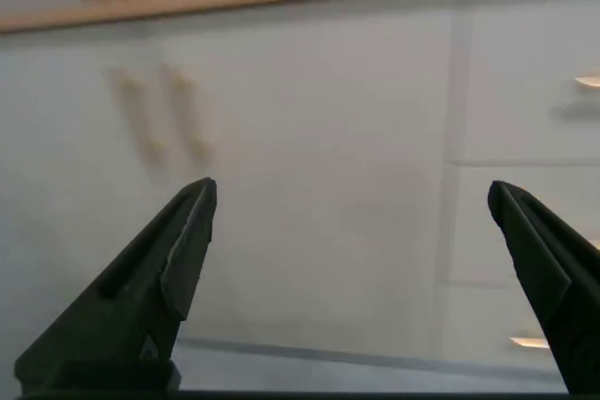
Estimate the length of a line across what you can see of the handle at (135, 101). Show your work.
Physical size ≈ 12.9 cm
Endpoints: (126, 70), (153, 160)
Size in pixels = √((153 − 126)² + (160 − 70)²) = 94 px
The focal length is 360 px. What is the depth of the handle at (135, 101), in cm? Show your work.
Depth = focal length × physical size / size in pixels = 360 × 12.9 / 94 = 49.4 cm
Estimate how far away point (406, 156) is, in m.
0.46
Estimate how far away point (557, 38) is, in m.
0.37
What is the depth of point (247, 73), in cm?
44.2
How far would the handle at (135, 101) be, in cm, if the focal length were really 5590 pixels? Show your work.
Depth = focal length × physical size / size in pixels = 5590 × 12.9 / 94 = 767.1 cm
